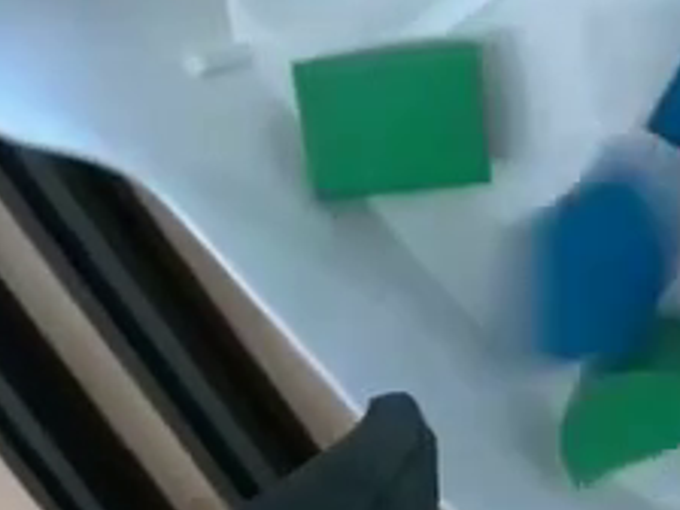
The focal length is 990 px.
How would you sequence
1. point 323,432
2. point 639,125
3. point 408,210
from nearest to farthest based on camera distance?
point 639,125 → point 408,210 → point 323,432

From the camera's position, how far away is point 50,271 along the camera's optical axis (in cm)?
28.6

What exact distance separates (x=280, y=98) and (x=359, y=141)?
33 mm

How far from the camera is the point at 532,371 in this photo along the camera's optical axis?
0.241m

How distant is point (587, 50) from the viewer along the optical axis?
212 mm

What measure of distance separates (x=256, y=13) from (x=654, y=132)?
0.330ft

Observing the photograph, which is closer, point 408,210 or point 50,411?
point 408,210

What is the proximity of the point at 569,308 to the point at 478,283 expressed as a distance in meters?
0.033

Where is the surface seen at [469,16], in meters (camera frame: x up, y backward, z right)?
(0.053, -0.221, 0.029)

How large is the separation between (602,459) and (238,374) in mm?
108

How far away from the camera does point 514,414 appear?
0.232m

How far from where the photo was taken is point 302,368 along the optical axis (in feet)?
0.888

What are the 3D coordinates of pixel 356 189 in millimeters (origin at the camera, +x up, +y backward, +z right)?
(15, -225, 5)

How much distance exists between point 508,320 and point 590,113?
55mm

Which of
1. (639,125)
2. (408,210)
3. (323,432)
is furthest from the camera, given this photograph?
(323,432)

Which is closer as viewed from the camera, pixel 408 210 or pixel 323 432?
pixel 408 210

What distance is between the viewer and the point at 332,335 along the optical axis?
20.8 cm

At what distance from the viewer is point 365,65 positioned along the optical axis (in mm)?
217

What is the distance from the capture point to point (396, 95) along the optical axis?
21.5 centimetres

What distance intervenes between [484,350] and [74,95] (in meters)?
0.110

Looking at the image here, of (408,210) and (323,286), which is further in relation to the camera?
(408,210)

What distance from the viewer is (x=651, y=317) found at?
21.6 cm

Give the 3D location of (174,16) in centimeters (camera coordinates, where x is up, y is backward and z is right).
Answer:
(5.3, -23.2, -3.5)
